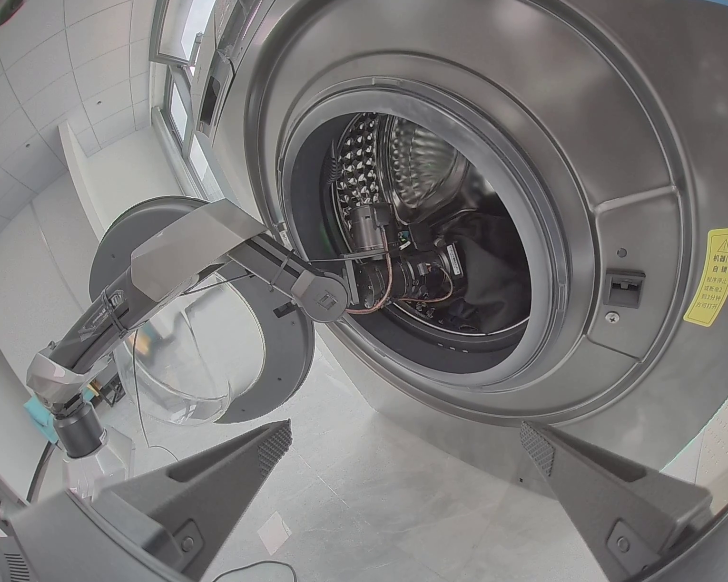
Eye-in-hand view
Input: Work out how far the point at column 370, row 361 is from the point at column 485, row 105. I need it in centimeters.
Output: ~39.0 cm
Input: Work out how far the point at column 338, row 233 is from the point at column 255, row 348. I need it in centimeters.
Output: ~22.7 cm
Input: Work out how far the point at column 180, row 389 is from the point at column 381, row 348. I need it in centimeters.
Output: ~31.8 cm
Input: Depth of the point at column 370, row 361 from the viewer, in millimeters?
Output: It's 419 mm away.
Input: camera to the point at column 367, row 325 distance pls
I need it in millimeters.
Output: Depth: 369 mm.
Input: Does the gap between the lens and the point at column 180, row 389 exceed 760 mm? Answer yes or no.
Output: no
